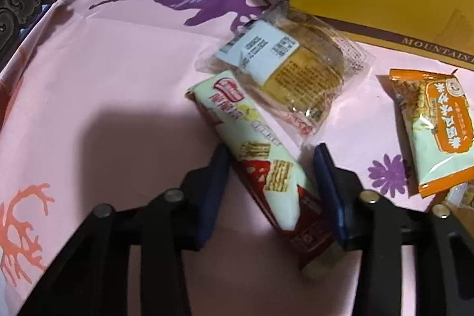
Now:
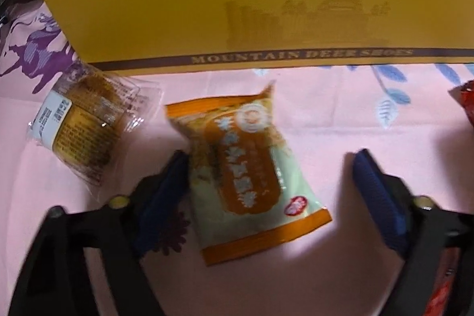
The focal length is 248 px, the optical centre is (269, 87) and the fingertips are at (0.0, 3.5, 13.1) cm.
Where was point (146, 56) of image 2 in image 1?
[367, 24]
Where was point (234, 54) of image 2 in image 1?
[434, 45]
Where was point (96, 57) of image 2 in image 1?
[313, 10]
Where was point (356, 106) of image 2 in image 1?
out of view
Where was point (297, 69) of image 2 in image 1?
[461, 69]
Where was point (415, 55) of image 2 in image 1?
out of view
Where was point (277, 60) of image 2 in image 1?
[453, 59]
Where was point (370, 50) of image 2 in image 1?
out of view
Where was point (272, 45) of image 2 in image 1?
[458, 47]
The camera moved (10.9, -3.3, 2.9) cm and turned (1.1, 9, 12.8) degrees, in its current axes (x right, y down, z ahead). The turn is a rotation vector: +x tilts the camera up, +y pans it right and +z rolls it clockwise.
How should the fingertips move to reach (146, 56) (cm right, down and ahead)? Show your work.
Same point in image 1: (367, 24)
Lens distortion: too large to triangulate
Depth by eye ~ 14.0 cm
Right of the camera ~ -7.7 cm
Down from the camera ~ -1.9 cm
From the fingertips = (right, down, depth) - fingertips = (-7.7, -1.9, 14.0) - (0.0, 3.5, 13.1) = (-7.7, -5.4, 0.9) cm
Between the fingers? no
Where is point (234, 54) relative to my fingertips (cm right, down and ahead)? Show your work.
Same point in image 1: (434, 45)
Lens distortion: too large to triangulate
Depth by eye ~ 14.3 cm
Right of the camera = (x - centre x) * depth / focal length = (234 - 269) * 14.3 / 248 = -2.0 cm
Down from the camera = (y - centre y) * depth / focal length = (54 - 87) * 14.3 / 248 = -1.9 cm
From the fingertips = (right, down, depth) - fingertips = (-2.0, -1.9, 14.3) - (0.0, 3.5, 13.1) = (-2.0, -5.4, 1.2) cm
Between the fingers? no
